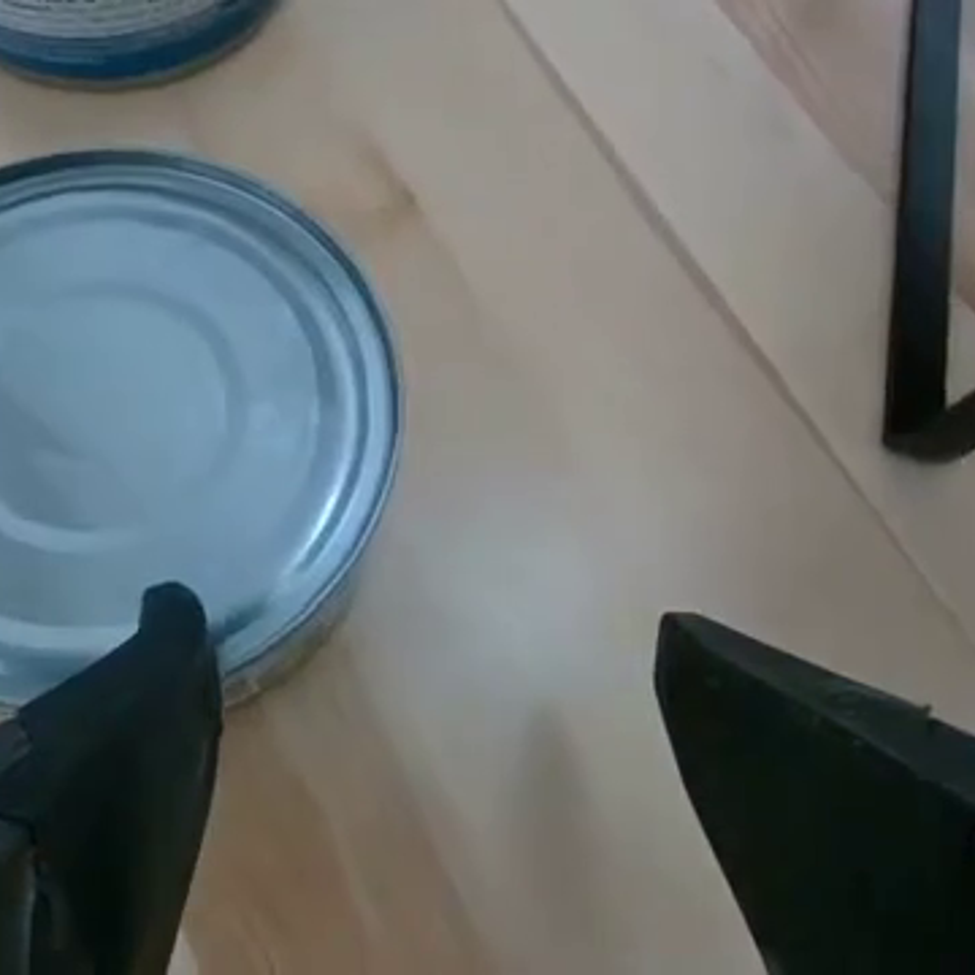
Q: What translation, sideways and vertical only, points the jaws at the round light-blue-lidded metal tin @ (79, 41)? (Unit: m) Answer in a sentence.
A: Lining up the fingers on the round light-blue-lidded metal tin @ (79, 41) means moving them 0.068 meters to the left and 0.078 meters up.
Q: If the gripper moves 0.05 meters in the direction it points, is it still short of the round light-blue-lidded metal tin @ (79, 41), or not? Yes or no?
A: Yes
